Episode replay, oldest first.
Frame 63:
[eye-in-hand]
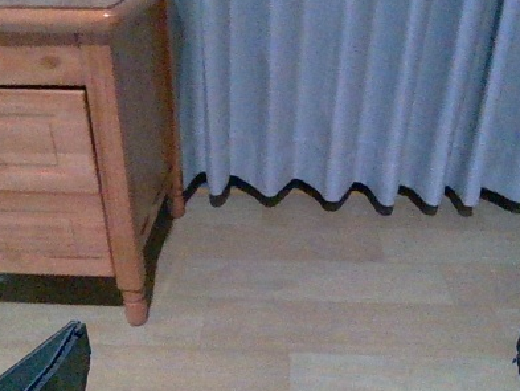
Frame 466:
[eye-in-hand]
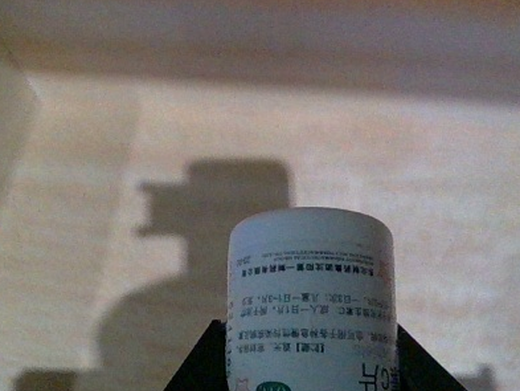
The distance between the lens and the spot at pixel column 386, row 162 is 22.4 cm.
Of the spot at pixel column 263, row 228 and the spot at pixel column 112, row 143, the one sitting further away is the spot at pixel column 112, row 143.
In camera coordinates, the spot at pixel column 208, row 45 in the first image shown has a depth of 102.7 cm.
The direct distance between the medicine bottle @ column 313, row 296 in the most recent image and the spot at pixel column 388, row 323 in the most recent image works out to 1.5 cm.
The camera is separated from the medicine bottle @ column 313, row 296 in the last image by 8.4 cm.
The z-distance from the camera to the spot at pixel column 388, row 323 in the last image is 8.8 cm.
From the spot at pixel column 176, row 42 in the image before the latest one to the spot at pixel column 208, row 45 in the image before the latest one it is 7.0 cm.
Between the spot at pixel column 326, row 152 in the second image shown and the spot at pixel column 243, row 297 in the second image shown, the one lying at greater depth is the spot at pixel column 326, row 152 in the second image shown.
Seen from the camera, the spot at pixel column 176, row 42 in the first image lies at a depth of 104.9 cm.
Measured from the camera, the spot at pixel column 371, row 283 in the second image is 8.8 cm away.
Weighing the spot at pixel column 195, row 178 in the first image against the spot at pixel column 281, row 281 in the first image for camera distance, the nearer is the spot at pixel column 281, row 281 in the first image.
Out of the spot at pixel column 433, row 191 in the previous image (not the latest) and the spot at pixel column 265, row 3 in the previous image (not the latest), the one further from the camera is the spot at pixel column 433, row 191 in the previous image (not the latest).
